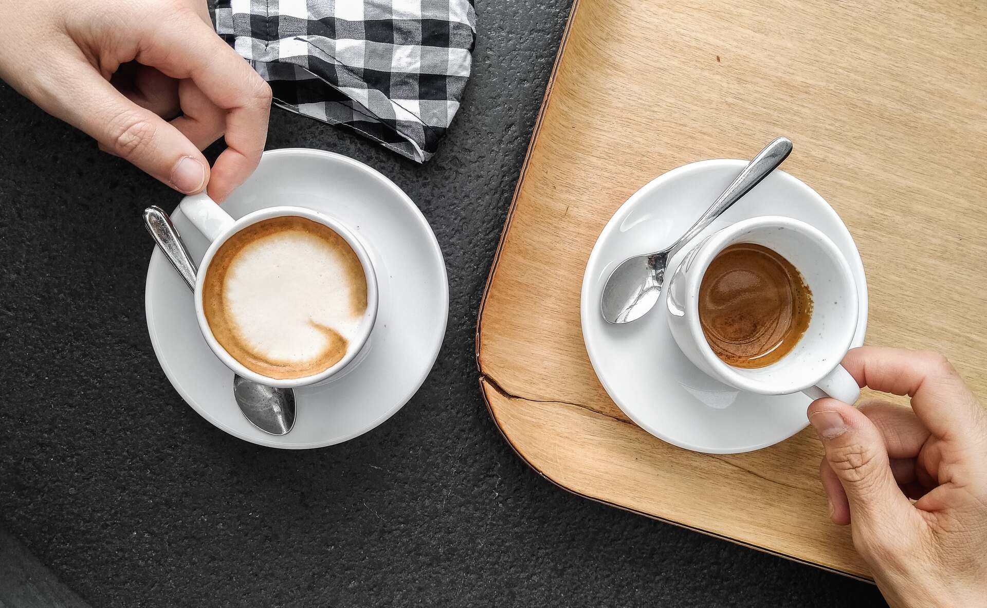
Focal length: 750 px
* **viewer distance to the surface at (x=696, y=145):** 11.9 inches
* **the white saucer near (x=391, y=330) camera depth:** 12.2 inches
* **the white coffee cup near (x=226, y=230) range from camera:** 10.6 inches
* **distant one of the surface at (x=36, y=255), the surface at (x=260, y=346):** The surface at (x=36, y=255)
* **the silver spoon near (x=245, y=390) depth value:** 12.0 inches
* **the cappuccino cup near (x=281, y=291) depth (from camera):** 11.5 inches
* **estimated 3D distance, the cappuccino cup near (x=281, y=291) to the silver spoon near (x=245, y=390):** 1.8 inches
